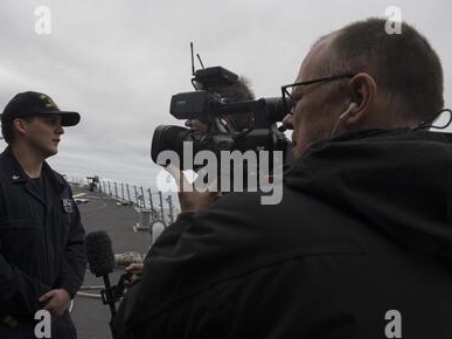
Can the hand, opened 3.9 centimetres, get around the handheld microphone @ column 104, row 267?
a: Yes
b: No

b

Edge to edge, how wide is the camera body?
a: 20 centimetres
b: 34 centimetres
c: 12 centimetres
d: 58 centimetres

a

Does the black ball cap or the handheld microphone @ column 104, row 267 sit farther from the camera?
a: the black ball cap
b: the handheld microphone

a

Longest side of the black ball cap — how long?
a: 16 centimetres
b: 33 centimetres
c: 23 centimetres

c

Need the farther of the camera body and the eyeglasses from the camera.
a: the eyeglasses
b: the camera body

b

